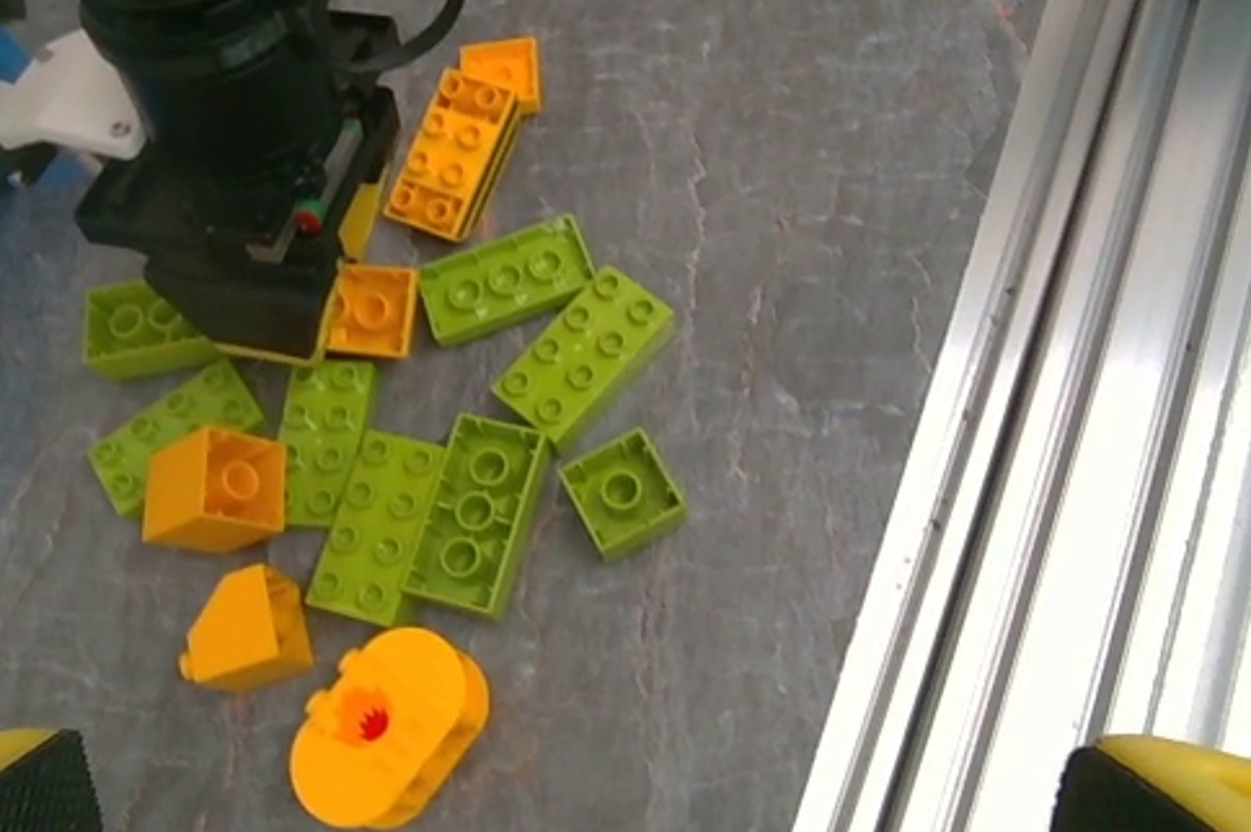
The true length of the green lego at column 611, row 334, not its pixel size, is 6 cm.
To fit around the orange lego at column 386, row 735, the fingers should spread 6 cm.
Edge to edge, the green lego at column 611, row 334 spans 3 cm.
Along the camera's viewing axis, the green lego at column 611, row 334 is 36 cm out.
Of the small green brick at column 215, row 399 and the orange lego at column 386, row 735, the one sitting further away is the small green brick.
